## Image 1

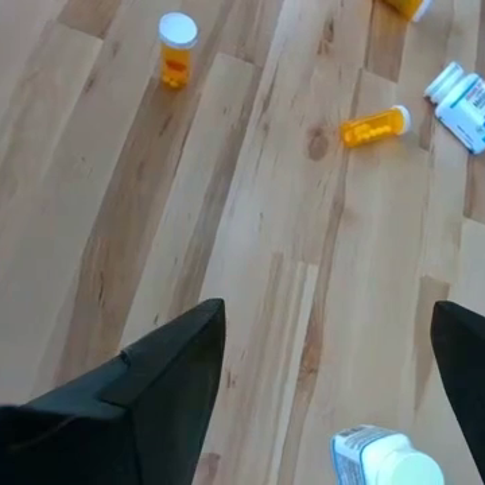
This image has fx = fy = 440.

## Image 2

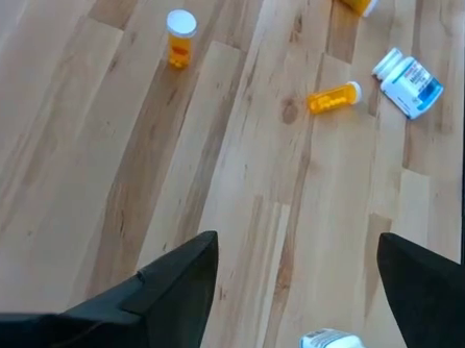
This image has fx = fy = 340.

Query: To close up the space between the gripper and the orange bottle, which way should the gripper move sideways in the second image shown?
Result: Right.
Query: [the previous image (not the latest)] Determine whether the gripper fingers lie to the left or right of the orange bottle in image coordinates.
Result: Left.
